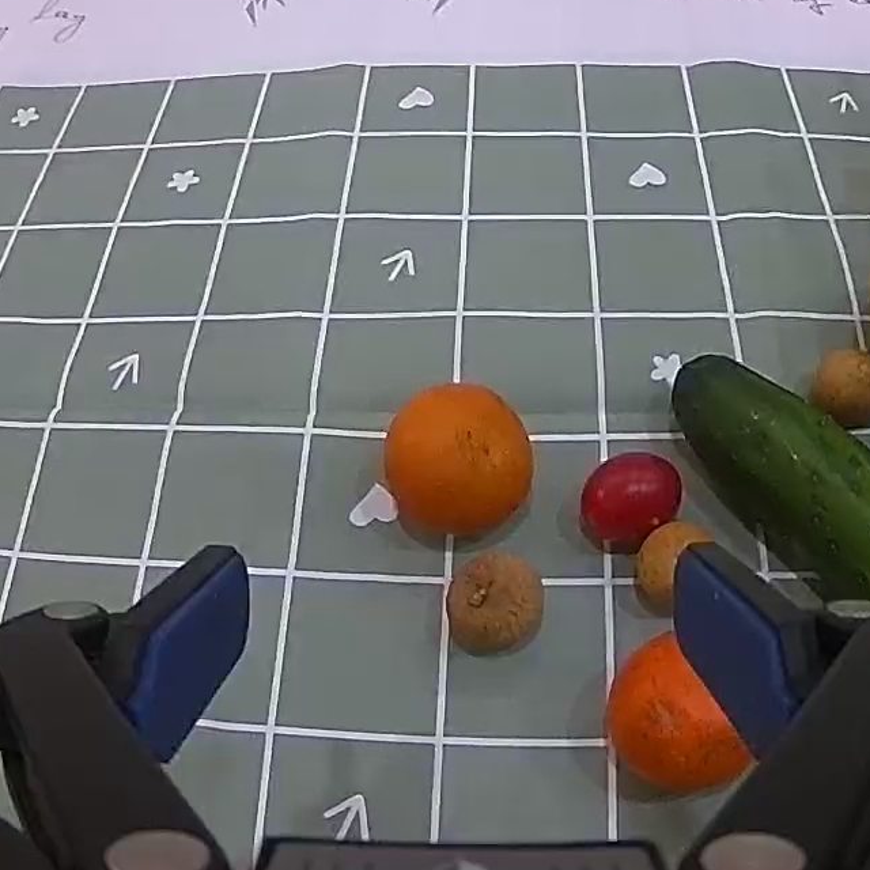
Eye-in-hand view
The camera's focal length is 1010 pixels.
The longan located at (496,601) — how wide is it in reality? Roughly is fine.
approximately 3 centimeters
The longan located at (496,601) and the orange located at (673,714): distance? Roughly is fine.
approximately 6 centimeters
